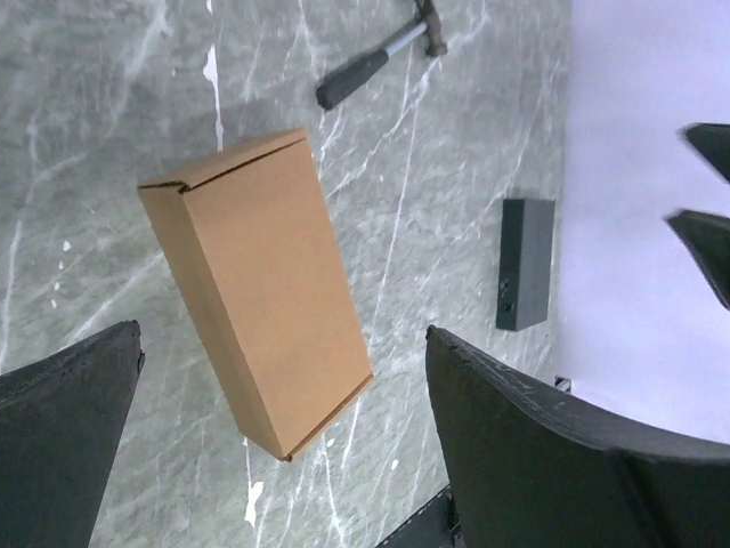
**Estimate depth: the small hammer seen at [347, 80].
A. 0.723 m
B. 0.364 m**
B

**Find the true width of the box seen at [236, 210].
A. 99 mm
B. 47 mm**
A

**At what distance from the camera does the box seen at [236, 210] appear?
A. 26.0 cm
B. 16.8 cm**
A

